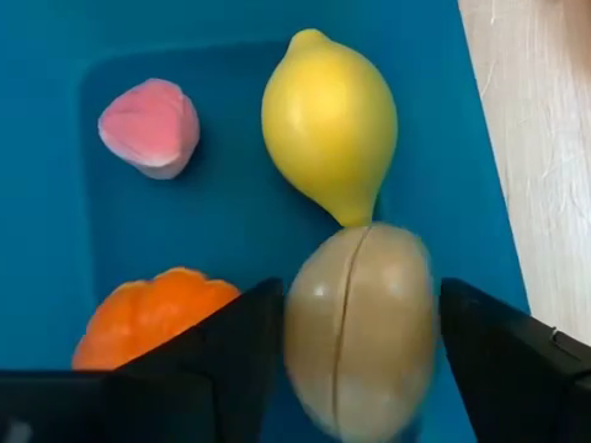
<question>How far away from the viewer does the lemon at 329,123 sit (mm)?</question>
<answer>Approx. 114 millimeters</answer>
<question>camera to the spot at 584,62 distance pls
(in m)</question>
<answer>Approx. 0.166 meters</answer>
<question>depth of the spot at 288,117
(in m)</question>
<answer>Approx. 0.119 meters</answer>
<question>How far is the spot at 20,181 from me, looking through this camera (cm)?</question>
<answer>Approx. 14.9 centimeters</answer>
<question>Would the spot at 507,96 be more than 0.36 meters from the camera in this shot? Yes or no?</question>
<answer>No</answer>
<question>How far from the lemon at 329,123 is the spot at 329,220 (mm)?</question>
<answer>Approx. 45 millimeters</answer>
